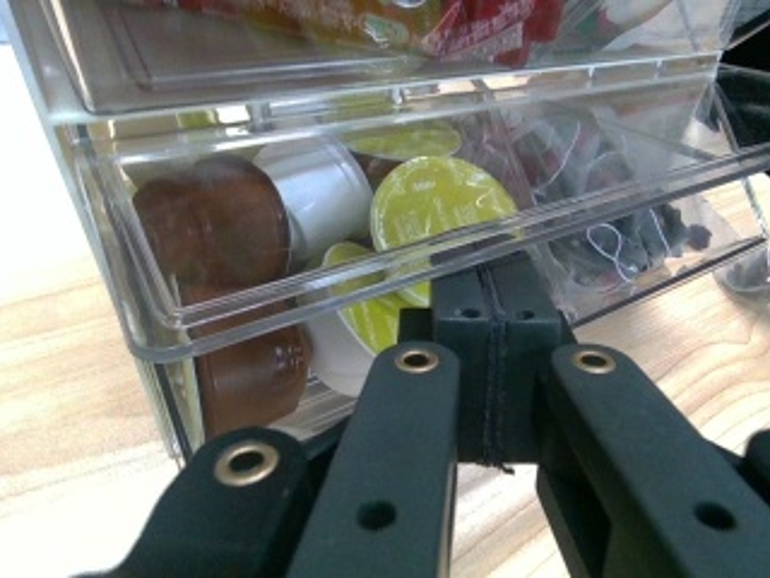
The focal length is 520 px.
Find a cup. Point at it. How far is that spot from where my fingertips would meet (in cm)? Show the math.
Where the fingertips would meet: pixel (463, 266), depth ≈ 10.8 cm
Cup: pixel (311, 167), depth ≈ 17.7 cm
Ahead = object depth - fingertip depth = 17.7 - 10.8 = 6.9 cm
Right of the fingertips ≈ -4.8 cm
Down from the fingertips ≈ -3.7 cm
Distance = sqrt(ahead^2 + right^2 + down^2) = sqrt(6.9^2 + (-4.8)^2 + (-3.7)^2) = 9.2 cm
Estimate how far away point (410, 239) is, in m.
0.17
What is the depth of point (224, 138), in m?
0.17
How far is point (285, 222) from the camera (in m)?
0.17
